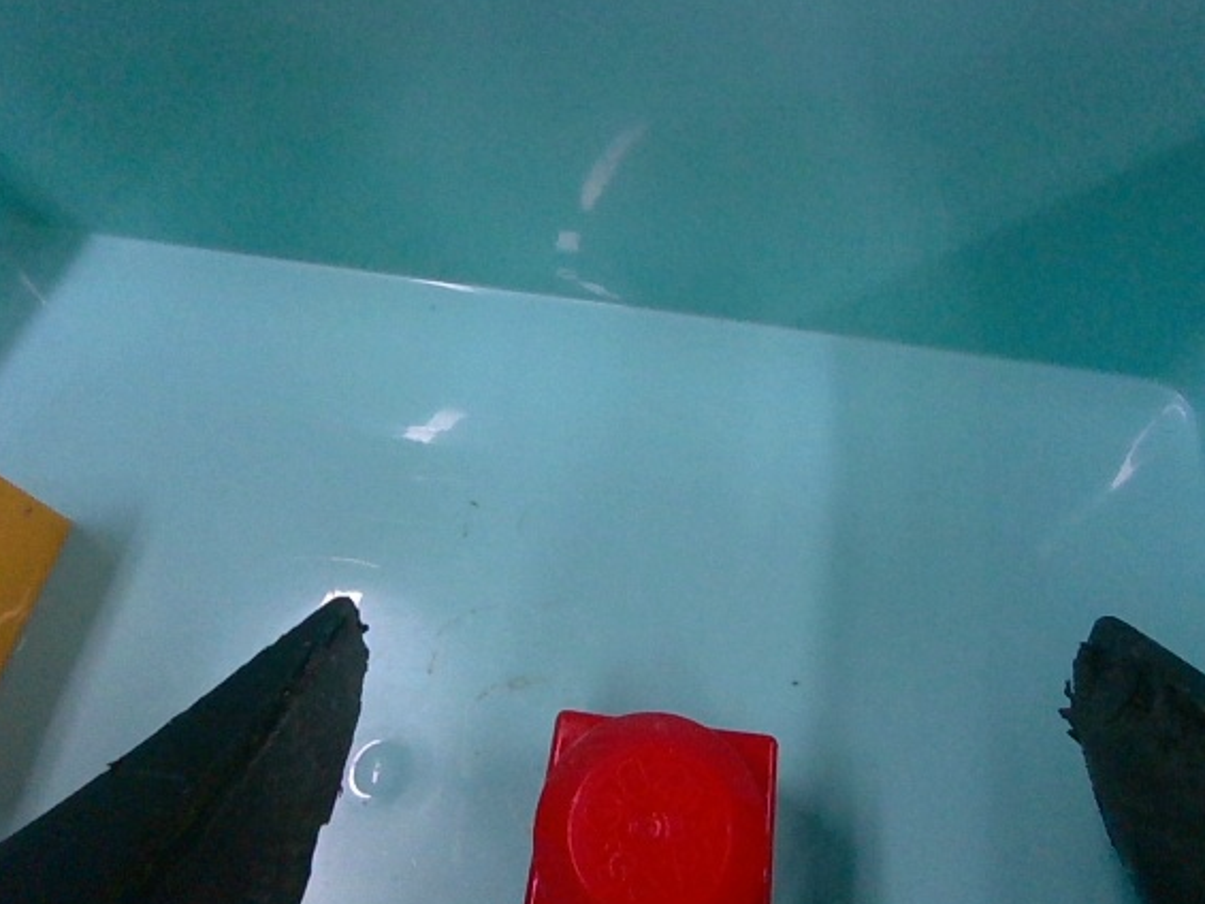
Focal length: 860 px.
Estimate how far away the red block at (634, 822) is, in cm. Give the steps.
True size: about 2.8 cm
Edge pixels: (535, 820), (776, 827)
Size in pixels = sqrt((776 - 535)^2 + (827 - 820)^2) = 241 px
Distance from the camera = focal length * true size / size in pixels = 860 * 2.8 / 241 = 10.0 cm
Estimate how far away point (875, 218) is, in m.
0.16
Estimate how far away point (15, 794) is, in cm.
15.0
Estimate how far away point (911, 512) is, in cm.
17.1
